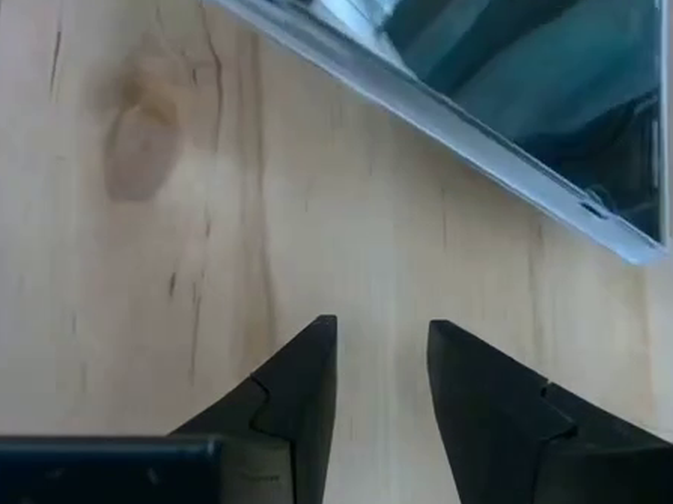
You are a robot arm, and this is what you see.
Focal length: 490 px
> Give the 3D distance separating the point at [101, 306] and the point at [270, 110].
64mm
> Is the point at [425, 351] out past 300mm from the camera?
no
> Using depth, how far is the point at [27, 26] from the point at [216, 345]?
88mm
> Check: the point at [270, 110] nearer than 300mm to camera?
yes
> Give the depth of the point at [101, 306] relative to the camera.
114mm
